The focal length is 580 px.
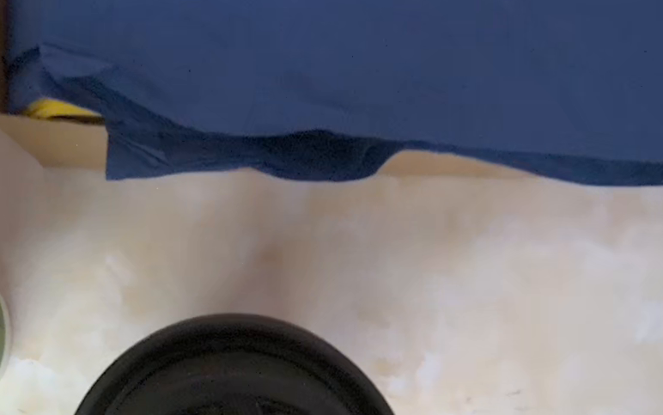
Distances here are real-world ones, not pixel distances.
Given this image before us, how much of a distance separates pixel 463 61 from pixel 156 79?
0.084 m

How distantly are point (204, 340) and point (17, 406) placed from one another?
0.427 feet

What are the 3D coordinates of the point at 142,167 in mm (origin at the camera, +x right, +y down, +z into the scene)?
(-55, -11, 162)

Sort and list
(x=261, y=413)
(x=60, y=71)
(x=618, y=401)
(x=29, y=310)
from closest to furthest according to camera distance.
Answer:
(x=261, y=413) → (x=60, y=71) → (x=29, y=310) → (x=618, y=401)

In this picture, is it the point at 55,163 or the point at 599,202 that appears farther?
the point at 599,202

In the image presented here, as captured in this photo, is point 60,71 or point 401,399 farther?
point 401,399

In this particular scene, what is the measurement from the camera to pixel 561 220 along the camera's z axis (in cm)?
25.5

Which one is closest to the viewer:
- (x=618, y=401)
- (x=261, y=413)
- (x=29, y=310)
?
(x=261, y=413)

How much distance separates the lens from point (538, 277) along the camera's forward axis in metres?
0.249

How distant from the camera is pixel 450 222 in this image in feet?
0.813

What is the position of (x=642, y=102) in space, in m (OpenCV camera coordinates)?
(0.079, -0.024, 0.180)

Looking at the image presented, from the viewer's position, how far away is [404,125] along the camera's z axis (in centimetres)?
16.6

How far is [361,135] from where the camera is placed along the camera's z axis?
0.539 feet

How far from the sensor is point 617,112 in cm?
17.8

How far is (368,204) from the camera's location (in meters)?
0.244

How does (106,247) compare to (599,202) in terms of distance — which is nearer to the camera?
(106,247)

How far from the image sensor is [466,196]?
0.251 meters

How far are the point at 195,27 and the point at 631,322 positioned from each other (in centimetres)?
19.7

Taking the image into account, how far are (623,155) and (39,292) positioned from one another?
20.2cm

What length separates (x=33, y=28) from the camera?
0.164 m

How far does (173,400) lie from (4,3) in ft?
0.457

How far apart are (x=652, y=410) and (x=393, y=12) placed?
0.177 m

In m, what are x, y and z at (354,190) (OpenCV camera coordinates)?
(0.006, -0.005, 0.244)
